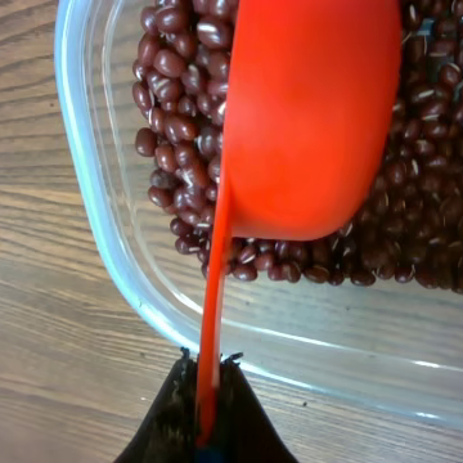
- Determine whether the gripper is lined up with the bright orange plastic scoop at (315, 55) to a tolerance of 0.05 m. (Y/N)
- N
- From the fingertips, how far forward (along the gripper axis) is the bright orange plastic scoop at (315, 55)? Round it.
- approx. 0.02 m
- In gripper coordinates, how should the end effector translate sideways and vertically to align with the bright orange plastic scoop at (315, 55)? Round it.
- right by 0.02 m and up by 0.07 m
